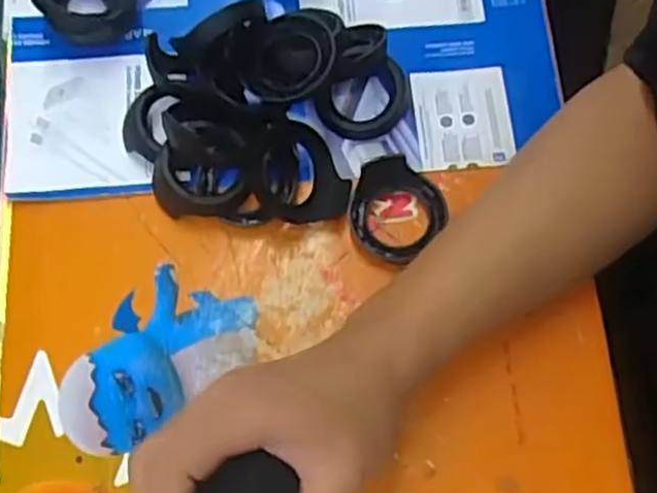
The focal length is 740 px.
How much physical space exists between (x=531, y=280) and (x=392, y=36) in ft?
0.71

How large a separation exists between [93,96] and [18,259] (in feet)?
0.41

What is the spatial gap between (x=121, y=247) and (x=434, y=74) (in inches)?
9.57

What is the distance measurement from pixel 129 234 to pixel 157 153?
5.5cm

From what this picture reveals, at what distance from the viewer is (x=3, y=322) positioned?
466 millimetres

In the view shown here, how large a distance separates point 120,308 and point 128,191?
3.18 inches

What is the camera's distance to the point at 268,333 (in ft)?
1.50

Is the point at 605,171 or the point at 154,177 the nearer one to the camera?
the point at 605,171

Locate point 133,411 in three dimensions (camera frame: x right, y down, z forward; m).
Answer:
(-0.116, 0.098, 0.436)

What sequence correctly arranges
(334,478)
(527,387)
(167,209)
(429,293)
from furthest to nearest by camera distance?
(167,209) > (527,387) > (429,293) > (334,478)

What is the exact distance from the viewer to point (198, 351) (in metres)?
0.45

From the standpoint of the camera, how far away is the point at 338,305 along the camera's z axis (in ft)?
1.53

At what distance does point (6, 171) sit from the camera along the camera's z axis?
49.8cm

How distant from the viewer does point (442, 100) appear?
52.6cm

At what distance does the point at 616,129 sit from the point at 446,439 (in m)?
0.20

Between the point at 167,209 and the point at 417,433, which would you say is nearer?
the point at 417,433

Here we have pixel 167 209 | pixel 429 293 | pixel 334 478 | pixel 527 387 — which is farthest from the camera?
pixel 167 209

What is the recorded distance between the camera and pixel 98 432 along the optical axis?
43.1cm

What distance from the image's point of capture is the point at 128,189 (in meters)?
0.50

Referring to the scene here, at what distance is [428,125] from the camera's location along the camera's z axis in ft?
1.71

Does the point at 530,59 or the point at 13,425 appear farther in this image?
the point at 530,59

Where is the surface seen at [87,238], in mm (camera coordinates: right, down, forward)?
(-154, -4, 484)

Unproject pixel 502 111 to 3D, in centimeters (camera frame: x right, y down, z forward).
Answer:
(11.8, -8.9, 51.6)
